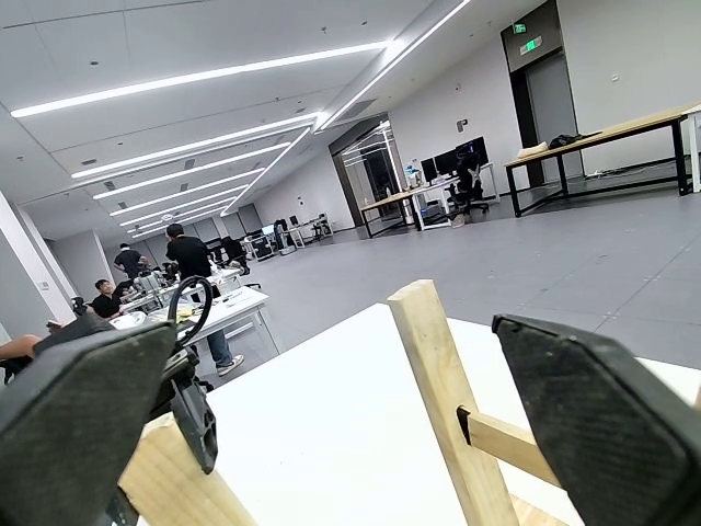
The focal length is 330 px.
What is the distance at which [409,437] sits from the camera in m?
0.41

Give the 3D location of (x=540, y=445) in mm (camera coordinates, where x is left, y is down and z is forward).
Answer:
(-45, 35, 77)

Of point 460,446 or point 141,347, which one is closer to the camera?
point 141,347

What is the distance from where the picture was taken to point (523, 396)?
3.30 inches

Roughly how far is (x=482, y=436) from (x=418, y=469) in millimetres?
214

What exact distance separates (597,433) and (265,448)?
0.52m

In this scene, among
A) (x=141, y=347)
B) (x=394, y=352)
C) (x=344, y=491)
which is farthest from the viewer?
(x=394, y=352)

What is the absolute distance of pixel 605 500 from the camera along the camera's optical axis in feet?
0.19

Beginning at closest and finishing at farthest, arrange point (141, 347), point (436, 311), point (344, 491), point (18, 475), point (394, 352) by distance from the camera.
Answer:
point (18, 475) → point (141, 347) → point (436, 311) → point (344, 491) → point (394, 352)

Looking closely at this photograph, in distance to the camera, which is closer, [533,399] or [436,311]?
[533,399]

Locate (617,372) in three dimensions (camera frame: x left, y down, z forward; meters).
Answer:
(-0.047, 0.013, 0.057)

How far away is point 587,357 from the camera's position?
6.2 cm

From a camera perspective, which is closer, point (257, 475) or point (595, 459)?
point (595, 459)

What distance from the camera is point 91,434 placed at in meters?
0.06

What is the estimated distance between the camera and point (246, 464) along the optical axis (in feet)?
1.60

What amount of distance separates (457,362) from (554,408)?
4.72 inches

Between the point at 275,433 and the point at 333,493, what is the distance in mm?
182

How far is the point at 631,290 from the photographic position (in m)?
1.56

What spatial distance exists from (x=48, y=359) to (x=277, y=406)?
1.886ft

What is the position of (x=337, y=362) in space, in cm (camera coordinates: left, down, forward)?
(1.3, 13.9, 66.3)

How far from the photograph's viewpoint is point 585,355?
0.06 metres

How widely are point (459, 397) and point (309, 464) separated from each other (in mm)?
318

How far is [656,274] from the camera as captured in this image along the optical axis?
5.240ft
